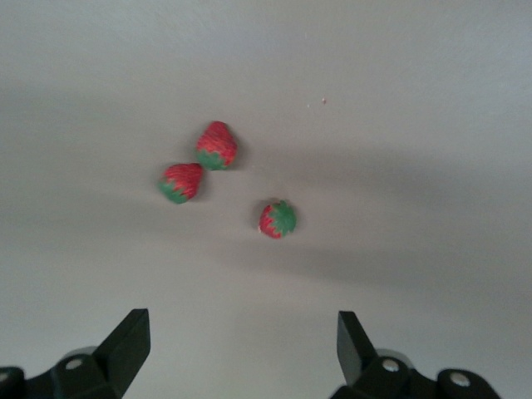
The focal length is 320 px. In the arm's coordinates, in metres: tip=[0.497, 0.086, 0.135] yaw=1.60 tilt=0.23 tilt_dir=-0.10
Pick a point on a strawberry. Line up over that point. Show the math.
Strawberry: pixel (217, 145)
Spot straight below the gripper: (257, 226)
Offset right in the picture ≈ -0.028 m
Offset up in the picture ≈ 0.070 m
Picture right, in the arm's axes = (cos(yaw), sin(yaw)) = (cos(1.60), sin(1.60)) = (-0.029, 1.000)
Picture up, in the arm's axes = (-sin(yaw), cos(yaw)) = (-1.000, -0.029)
Move = offset right × picture right + offset up × picture up = -0.028 × (-0.029, 1.000) + 0.070 × (-1.000, -0.029) = (-0.069, -0.030) m
New position = tip + move = (0.497, 0.086) + (-0.069, -0.030) = (0.428, 0.056) m
Length of the move = √((-0.069)² + (-0.030)²) = 0.075 m
Lined up before the move (within 0.02 m)? 0.075 ≥ 0.02, so no
